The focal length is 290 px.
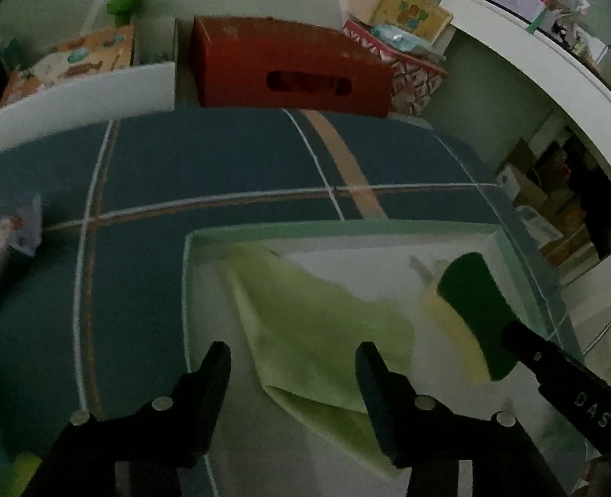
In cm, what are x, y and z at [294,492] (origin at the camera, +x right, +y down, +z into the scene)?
(-0.4, 13.1, 11.4)

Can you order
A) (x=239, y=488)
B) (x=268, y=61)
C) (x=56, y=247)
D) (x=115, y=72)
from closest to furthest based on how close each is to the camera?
(x=239, y=488)
(x=56, y=247)
(x=115, y=72)
(x=268, y=61)

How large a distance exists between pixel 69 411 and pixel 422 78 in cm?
74.4

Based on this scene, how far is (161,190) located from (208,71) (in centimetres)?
23.4

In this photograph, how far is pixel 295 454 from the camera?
0.418 ft

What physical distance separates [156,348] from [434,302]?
7.27 inches

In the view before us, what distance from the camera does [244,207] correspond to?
0.212m

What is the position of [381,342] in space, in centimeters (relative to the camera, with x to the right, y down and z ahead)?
(5.0, 6.0, 17.5)

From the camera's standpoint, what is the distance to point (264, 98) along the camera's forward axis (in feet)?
1.262

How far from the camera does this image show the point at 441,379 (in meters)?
0.176

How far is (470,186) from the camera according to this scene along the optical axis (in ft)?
1.098

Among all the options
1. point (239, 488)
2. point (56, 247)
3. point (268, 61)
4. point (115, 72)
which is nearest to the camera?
point (239, 488)

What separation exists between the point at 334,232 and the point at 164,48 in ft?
1.832

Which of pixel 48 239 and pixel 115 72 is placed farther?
pixel 115 72

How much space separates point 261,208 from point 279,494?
19.2 cm

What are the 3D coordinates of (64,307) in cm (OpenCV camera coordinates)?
(-15.1, 3.3, 13.2)

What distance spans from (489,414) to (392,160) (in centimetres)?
27.3

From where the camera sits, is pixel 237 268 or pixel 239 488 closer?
pixel 239 488

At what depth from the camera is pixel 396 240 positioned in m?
0.224

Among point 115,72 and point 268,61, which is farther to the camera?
point 268,61

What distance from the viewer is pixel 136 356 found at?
13.3 cm

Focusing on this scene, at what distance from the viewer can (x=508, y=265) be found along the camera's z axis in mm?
245

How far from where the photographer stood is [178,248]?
0.178m
